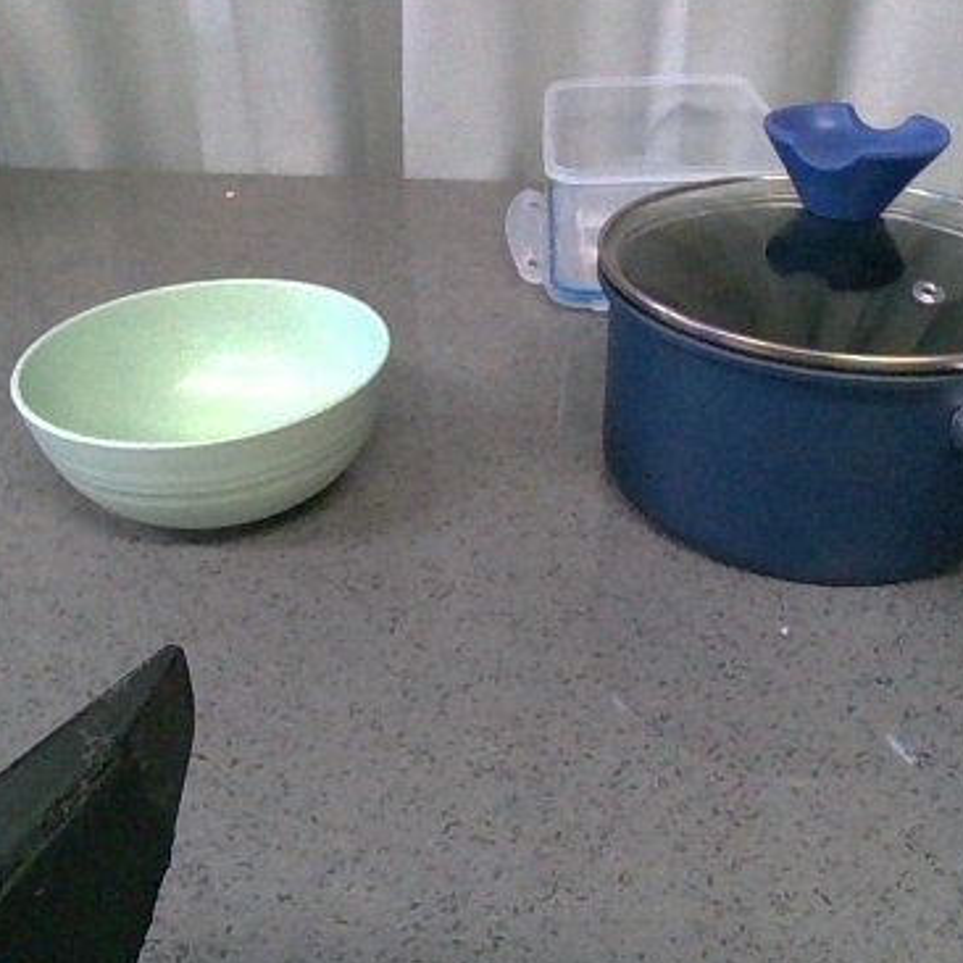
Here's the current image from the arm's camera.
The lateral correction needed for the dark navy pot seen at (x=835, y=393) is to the right.
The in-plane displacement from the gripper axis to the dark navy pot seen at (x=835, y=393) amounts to 3.4 inches right and 2.9 inches down.
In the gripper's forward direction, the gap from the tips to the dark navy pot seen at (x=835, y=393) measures 7.9 inches.
